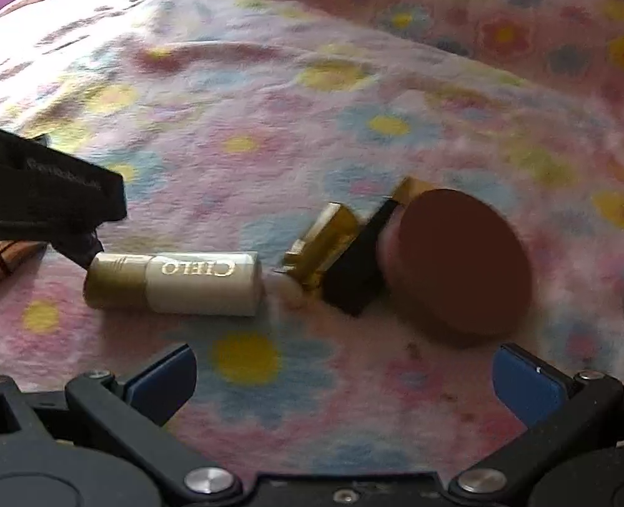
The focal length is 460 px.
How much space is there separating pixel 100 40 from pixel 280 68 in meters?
0.212

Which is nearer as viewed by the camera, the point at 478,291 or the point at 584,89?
the point at 478,291

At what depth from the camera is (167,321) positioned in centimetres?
19.6

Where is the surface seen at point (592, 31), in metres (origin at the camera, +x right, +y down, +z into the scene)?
(0.313, -0.250, 0.414)

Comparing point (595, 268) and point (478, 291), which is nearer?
point (478, 291)

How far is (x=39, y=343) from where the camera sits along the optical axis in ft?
0.618

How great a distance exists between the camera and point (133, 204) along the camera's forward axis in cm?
24.8

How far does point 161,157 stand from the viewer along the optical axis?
0.904ft

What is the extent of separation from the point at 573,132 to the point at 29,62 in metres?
0.546

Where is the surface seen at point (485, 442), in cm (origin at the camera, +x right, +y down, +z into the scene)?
(6.6, 7.4, 16.1)

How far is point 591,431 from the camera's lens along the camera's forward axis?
68 millimetres

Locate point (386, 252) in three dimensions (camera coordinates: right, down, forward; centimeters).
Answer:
(3.0, 0.0, 18.6)

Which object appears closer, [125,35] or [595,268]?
[595,268]

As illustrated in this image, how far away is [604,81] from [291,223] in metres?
0.425

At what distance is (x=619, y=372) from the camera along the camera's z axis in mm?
177

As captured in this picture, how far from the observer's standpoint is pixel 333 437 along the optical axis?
164mm

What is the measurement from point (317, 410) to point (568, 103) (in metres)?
0.370

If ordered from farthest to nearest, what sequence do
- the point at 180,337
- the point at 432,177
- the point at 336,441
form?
1. the point at 432,177
2. the point at 180,337
3. the point at 336,441

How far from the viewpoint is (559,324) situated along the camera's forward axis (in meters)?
0.192

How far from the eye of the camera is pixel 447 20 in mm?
470

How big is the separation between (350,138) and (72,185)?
0.596 feet

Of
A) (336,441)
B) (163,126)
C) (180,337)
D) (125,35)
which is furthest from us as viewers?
(125,35)

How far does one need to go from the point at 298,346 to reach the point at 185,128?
180 mm
